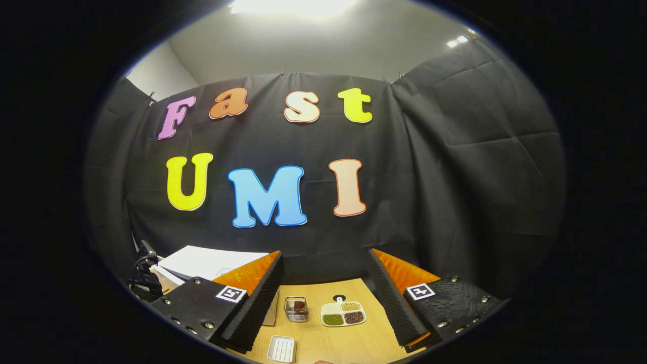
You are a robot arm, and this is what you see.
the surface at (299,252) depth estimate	26 inches
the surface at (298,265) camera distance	26 inches
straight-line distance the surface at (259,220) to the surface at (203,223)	11 inches
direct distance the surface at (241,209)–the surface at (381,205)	26 inches
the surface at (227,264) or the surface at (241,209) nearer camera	the surface at (227,264)
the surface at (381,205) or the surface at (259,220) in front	the surface at (259,220)
